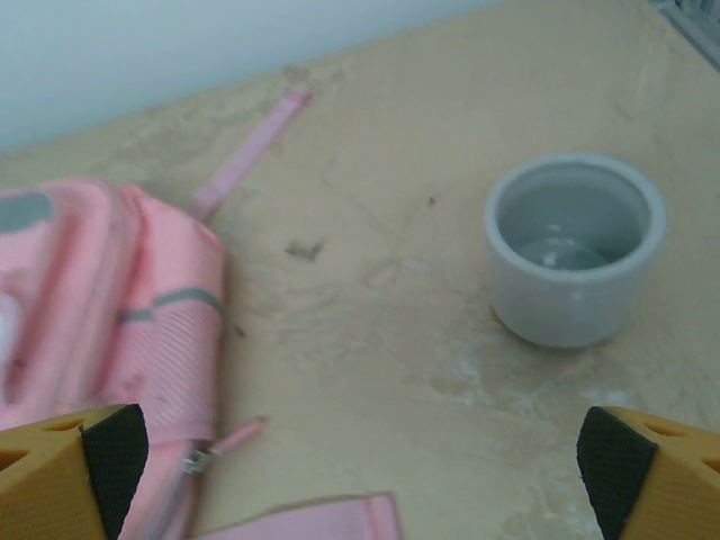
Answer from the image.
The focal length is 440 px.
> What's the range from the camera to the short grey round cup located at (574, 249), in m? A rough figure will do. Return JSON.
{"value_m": 0.26}
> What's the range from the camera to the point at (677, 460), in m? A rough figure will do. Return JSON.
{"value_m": 0.07}
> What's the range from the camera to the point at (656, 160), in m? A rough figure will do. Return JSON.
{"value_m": 0.29}
